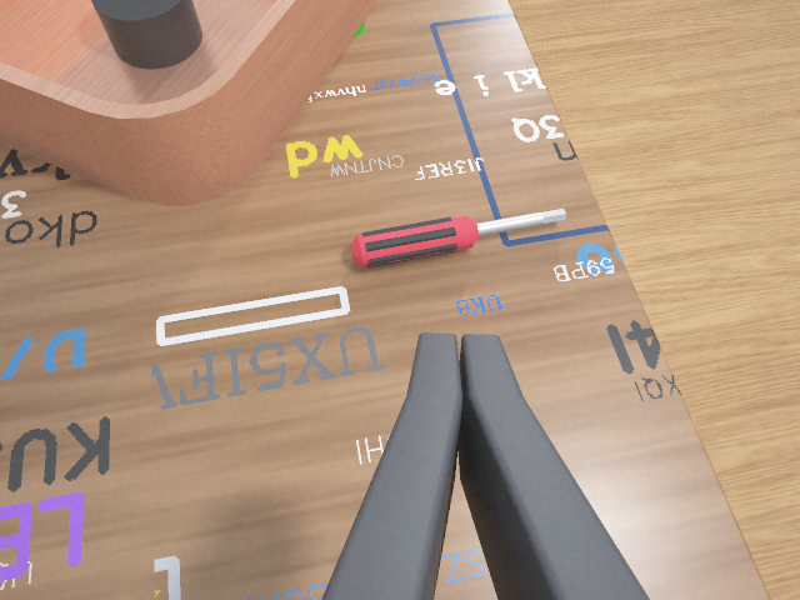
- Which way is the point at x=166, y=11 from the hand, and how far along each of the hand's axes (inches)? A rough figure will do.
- The three-part move needed to put the fingertips on the point at x=166, y=11 is 5 in left, 2 in up and 8 in forward.
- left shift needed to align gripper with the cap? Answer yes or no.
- Yes.
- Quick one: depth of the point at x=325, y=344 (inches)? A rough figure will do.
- The distance between the camera and the point at x=325, y=344 comes out to 9 in.
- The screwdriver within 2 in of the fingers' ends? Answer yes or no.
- No.
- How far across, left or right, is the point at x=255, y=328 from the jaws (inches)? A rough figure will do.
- The side offset from the fingertips to the point at x=255, y=328 works out to 3 in left.
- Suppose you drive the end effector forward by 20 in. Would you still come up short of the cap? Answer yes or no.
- No.
